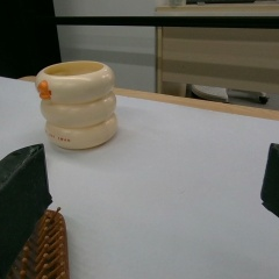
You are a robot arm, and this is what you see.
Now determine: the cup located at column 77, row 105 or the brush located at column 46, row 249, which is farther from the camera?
cup
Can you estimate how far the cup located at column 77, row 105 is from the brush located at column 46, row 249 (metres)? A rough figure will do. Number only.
0.17
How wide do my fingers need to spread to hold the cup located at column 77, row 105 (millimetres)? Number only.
95
